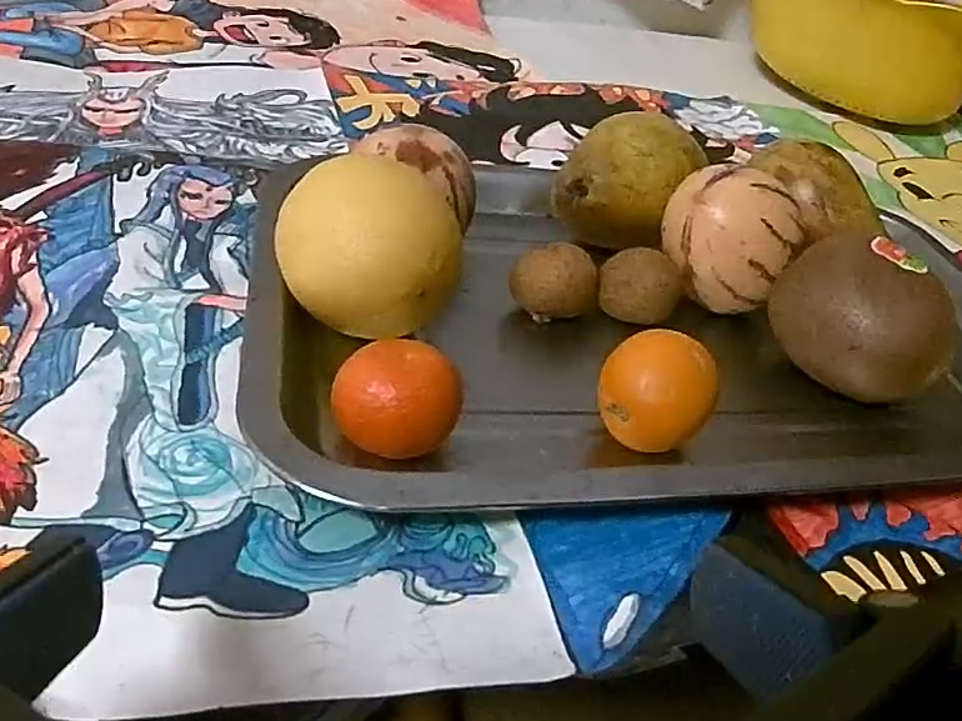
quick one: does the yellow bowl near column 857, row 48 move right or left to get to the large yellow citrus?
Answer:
left
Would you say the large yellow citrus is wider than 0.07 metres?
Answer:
nope
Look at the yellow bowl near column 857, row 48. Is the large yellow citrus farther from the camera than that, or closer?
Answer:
closer
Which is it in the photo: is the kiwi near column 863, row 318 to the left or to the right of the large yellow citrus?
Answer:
right
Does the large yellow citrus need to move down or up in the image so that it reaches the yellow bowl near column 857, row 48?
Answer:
up
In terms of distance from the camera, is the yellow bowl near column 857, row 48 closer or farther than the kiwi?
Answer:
farther
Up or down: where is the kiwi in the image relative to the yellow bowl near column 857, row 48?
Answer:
down
